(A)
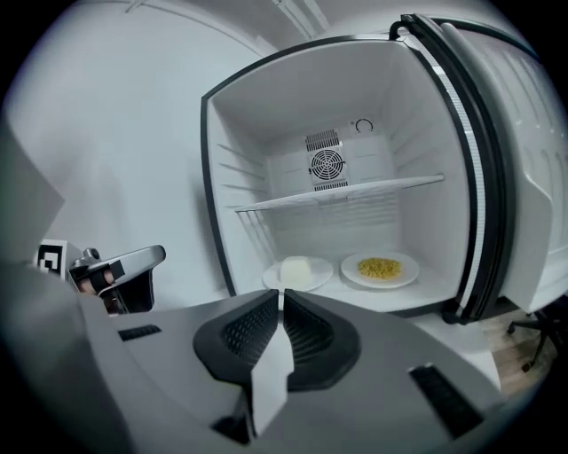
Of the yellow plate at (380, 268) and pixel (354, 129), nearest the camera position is the yellow plate at (380, 268).
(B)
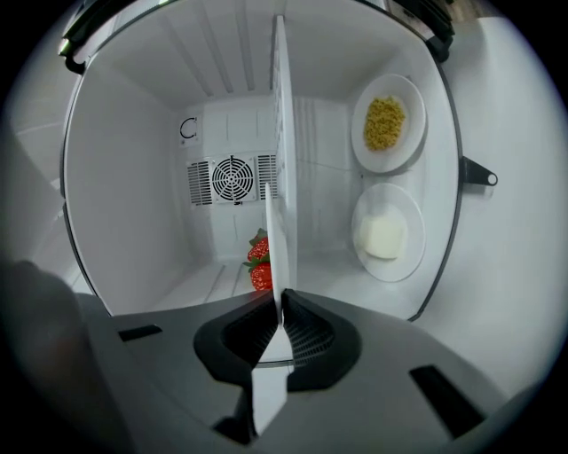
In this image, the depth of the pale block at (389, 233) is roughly 155 millimeters.
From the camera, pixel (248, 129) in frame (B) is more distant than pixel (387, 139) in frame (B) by 82 millimeters.
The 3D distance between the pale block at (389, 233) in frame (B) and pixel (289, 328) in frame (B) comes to 168 millimeters.
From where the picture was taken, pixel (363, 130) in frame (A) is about 281 millimeters away.
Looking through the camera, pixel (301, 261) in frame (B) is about 277 millimeters away.
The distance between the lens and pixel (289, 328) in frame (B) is 92 millimeters.
